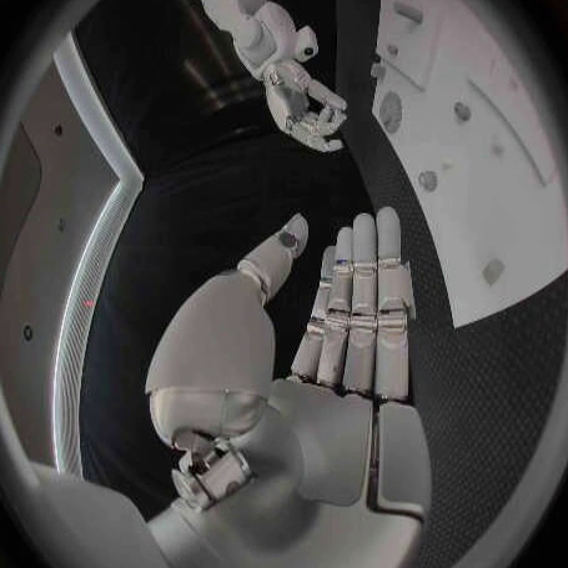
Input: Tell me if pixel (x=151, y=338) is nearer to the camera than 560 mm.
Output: no
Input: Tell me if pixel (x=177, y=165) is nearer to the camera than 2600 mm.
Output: yes
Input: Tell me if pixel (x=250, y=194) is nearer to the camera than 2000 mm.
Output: yes
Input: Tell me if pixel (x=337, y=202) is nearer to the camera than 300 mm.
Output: no
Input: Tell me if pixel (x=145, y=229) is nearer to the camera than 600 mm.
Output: no
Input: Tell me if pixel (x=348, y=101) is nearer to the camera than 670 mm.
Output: yes
